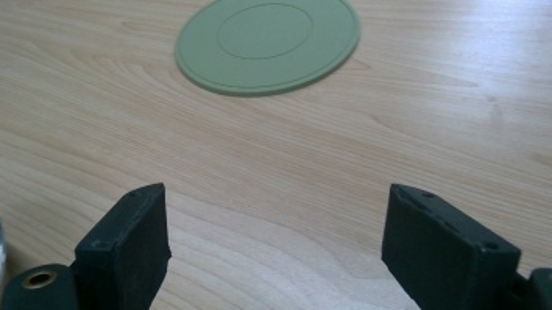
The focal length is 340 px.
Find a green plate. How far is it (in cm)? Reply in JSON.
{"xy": [259, 47], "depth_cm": 28.3}
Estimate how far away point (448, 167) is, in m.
0.197
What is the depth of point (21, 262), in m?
0.207
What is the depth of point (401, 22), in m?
0.278
